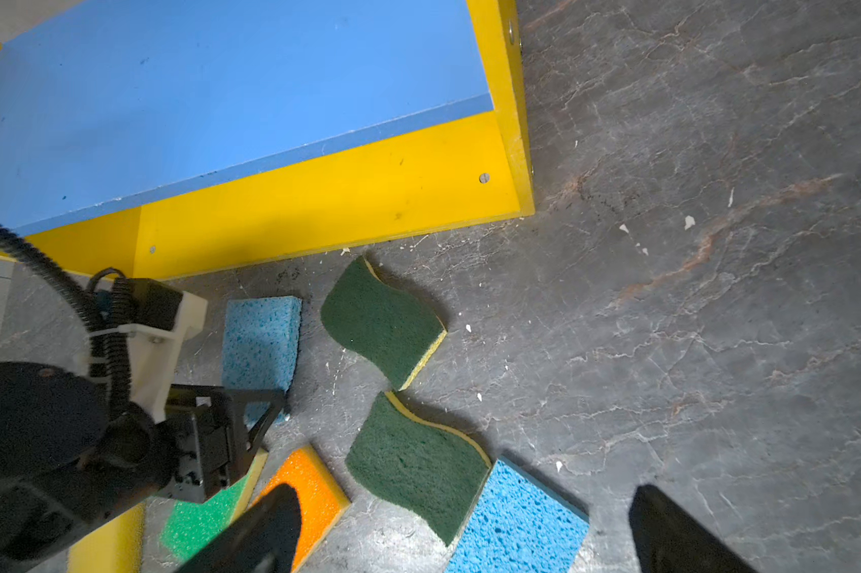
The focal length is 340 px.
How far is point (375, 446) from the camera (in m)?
0.29
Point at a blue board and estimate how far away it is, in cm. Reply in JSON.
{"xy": [157, 100], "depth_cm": 25.2}
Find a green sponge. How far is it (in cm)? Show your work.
Position in the image: (377, 320)
Opposite edges: (357, 352), (404, 292)
Size in the image = √((404 - 357)² + (352 - 292)²) = 76 px
Real size ≈ 6.6 cm
Depth = focal length · real size / size in the image = 340 · 6.6 / 76 = 29.5 cm
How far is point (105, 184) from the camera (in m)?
0.25
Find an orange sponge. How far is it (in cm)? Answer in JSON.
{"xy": [302, 472], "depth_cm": 30.6}
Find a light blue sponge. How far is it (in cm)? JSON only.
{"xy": [526, 531], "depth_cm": 25.1}
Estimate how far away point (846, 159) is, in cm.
24.7
